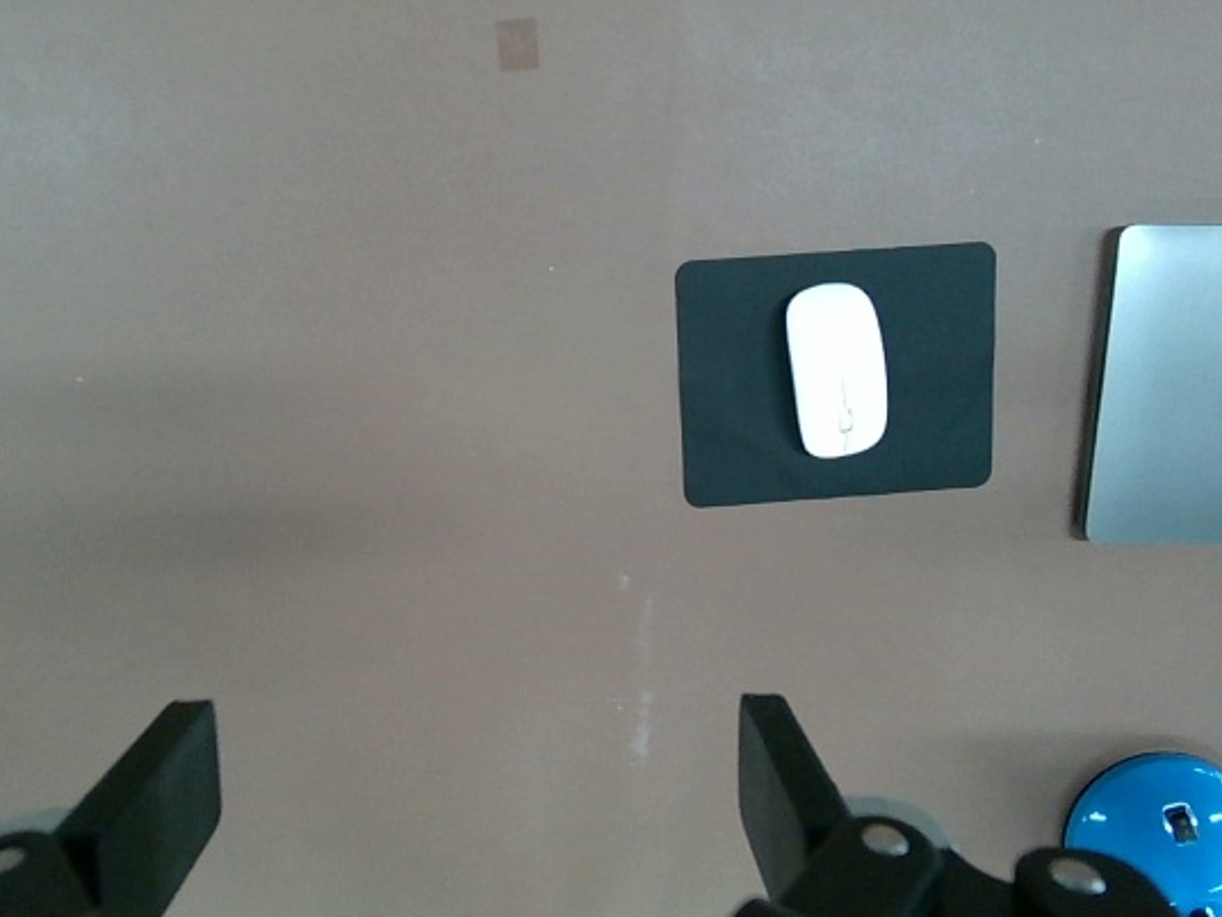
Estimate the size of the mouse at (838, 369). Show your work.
True size ≈ 11.4 cm
Edge pixels: (827, 283), (849, 455)
Apparent size = √((849 - 827)² + (455 - 283)²) = 173 px
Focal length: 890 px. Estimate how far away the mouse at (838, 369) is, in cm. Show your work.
Depth = focal length · true size / apparent size = 890 · 11.4 / 173 = 58.6 cm
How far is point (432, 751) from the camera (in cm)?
61.8
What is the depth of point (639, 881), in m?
0.642
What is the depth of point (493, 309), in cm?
56.2
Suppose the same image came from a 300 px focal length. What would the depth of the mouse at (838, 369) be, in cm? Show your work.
Depth = focal length · true size / apparent size = 300 · 11.4 / 173 = 19.8 cm
